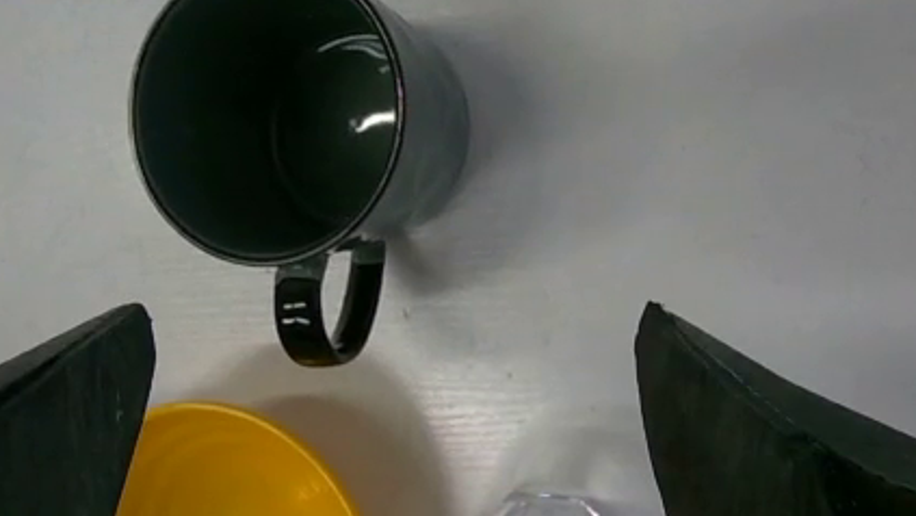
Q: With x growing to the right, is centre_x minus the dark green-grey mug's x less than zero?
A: no
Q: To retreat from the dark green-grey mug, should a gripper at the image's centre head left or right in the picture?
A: right
